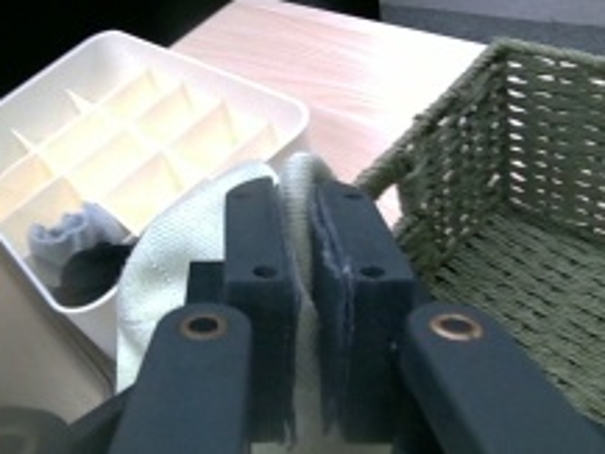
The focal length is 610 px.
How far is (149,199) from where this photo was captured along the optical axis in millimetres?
456

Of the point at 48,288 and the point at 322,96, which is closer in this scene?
the point at 48,288

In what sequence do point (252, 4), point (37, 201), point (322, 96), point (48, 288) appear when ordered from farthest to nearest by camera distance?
point (252, 4)
point (322, 96)
point (37, 201)
point (48, 288)

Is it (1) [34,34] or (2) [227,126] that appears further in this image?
(1) [34,34]

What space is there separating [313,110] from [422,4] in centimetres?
143.0

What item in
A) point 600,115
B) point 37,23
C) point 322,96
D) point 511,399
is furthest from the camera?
point 37,23

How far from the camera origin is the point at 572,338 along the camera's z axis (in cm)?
32.1

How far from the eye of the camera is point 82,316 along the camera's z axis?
0.32 metres

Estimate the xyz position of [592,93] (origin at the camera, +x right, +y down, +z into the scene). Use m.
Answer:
(0.135, -0.063, 0.296)

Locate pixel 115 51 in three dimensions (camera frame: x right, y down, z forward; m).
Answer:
(-0.178, -0.167, 0.551)

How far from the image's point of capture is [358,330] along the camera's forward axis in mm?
81

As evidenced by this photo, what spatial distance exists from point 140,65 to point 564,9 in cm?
137.7

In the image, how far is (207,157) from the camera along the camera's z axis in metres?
0.48

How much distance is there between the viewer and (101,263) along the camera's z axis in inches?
13.79

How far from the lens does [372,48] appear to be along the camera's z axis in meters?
0.55

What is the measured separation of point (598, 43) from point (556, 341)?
136.1cm

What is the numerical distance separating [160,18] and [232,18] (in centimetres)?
80.6

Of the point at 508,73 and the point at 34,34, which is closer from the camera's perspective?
the point at 508,73

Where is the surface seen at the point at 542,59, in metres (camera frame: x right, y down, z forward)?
(0.115, -0.082, 0.302)

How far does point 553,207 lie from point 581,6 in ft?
4.71

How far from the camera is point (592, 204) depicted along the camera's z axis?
1.125 feet

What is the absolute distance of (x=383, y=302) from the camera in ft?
0.26

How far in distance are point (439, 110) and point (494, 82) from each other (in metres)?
0.05
